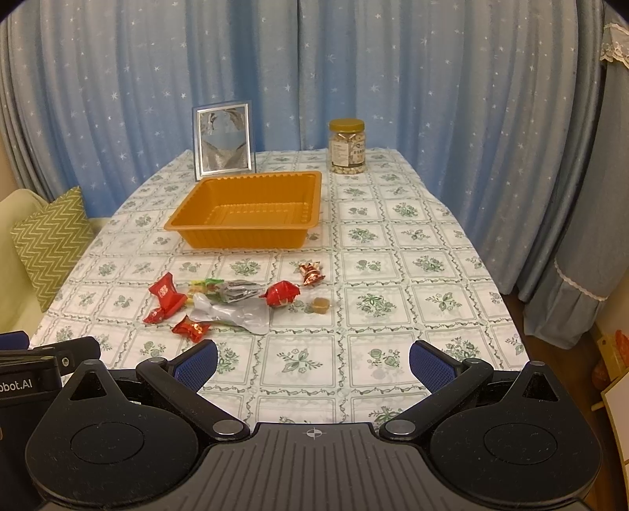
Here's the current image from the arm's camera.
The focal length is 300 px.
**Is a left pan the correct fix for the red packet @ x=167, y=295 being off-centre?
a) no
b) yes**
b

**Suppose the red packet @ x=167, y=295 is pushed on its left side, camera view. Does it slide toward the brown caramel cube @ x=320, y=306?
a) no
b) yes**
b

